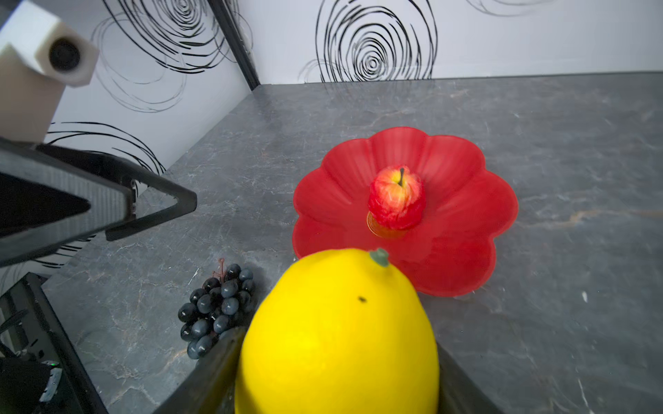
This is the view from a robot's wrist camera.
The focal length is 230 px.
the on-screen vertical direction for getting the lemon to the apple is up
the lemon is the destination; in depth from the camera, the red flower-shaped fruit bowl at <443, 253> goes closer
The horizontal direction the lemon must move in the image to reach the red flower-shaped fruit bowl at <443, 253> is right.
